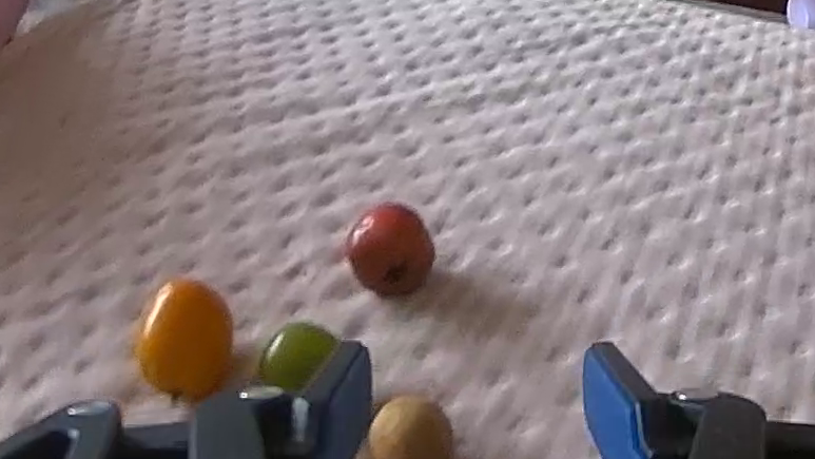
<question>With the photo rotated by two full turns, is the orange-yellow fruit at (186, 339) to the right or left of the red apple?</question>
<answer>Left</answer>
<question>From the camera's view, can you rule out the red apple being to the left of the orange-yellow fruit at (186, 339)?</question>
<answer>Yes</answer>
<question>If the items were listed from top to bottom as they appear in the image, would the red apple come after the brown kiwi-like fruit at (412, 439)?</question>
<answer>No</answer>
